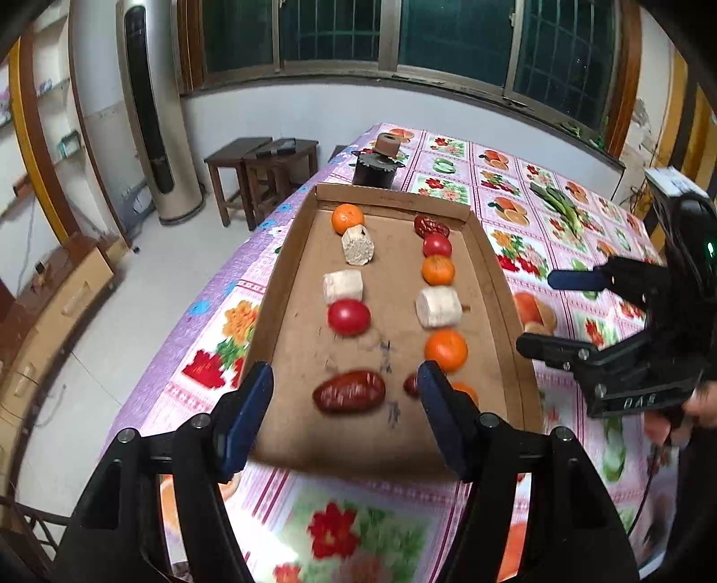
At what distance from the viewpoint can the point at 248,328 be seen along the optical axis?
226 millimetres

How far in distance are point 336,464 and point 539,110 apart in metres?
1.632

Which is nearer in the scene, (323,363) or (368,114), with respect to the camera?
(323,363)

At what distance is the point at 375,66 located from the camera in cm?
108.0

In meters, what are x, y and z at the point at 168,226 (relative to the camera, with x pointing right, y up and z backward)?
(-1.236, 0.478, -1.615)

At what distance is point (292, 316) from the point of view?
0.234m

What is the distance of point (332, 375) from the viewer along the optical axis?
0.656 feet

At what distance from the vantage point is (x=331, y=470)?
155mm

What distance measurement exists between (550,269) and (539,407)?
0.789ft

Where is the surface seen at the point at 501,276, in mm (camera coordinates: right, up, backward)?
(153, 18, -241)

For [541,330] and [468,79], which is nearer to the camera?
[541,330]

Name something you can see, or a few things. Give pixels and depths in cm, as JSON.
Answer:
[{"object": "cardboard tray", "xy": [291, 250], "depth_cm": 25.6}]

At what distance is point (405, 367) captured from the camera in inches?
8.13

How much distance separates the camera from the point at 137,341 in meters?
1.030

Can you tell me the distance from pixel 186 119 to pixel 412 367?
2.149m

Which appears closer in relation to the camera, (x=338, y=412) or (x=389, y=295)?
(x=338, y=412)

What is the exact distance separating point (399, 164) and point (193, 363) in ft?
1.148

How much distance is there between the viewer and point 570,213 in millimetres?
381
